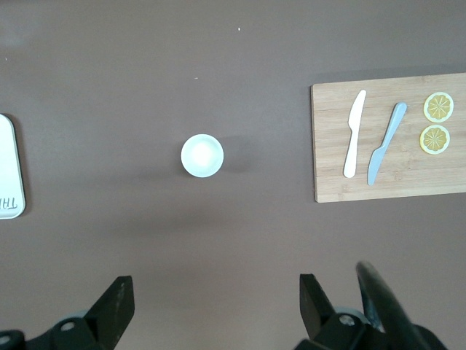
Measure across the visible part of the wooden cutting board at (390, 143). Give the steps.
Real size ≈ 23.5 cm
Edges: (386, 79), (394, 196)
Apparent size = √((394 − 386)² + (196 − 79)²) = 117 px
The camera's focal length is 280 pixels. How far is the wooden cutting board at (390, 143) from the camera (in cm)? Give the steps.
Distance = focal length × real size / apparent size = 280 × 23.5 / 117 = 56.2 cm
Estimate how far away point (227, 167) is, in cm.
58.5
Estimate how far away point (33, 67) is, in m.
0.564
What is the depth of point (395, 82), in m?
0.546
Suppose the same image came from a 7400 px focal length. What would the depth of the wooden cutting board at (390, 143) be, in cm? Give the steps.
Distance = focal length × real size / apparent size = 7400 × 23.5 / 117 = 1486.3 cm
